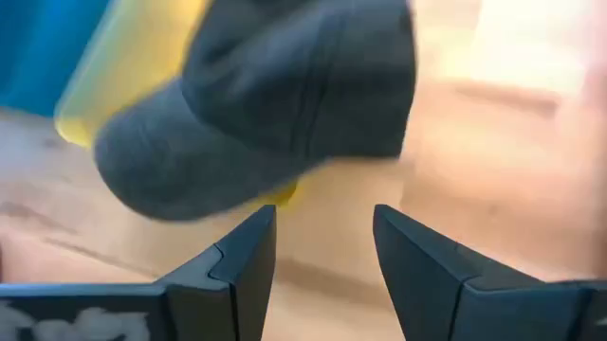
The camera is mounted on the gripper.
Give the lateral move that would center the gripper on the cap @ (276, 105).
left: 2.0 centimetres
Report the depth value at the cap @ (276, 105).
about 11.6 centimetres
